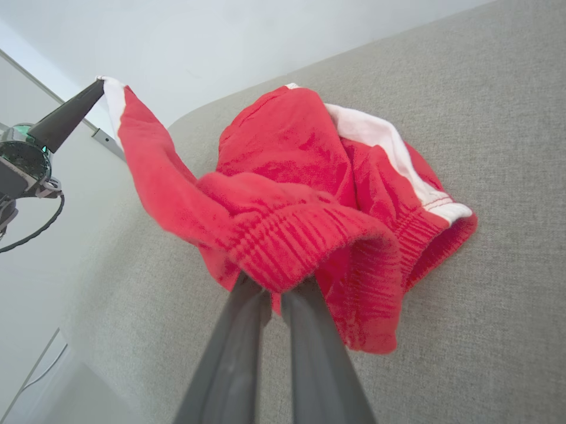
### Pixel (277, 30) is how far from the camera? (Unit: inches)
Close to 22.7 inches.

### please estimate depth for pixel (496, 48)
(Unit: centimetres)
Maybe 23.2 centimetres.

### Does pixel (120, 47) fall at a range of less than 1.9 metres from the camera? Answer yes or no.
Yes.

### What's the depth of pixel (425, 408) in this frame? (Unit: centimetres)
Maybe 12.7 centimetres.

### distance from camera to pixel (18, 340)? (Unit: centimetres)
Looks like 99.1 centimetres.

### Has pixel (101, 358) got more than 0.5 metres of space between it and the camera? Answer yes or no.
No.

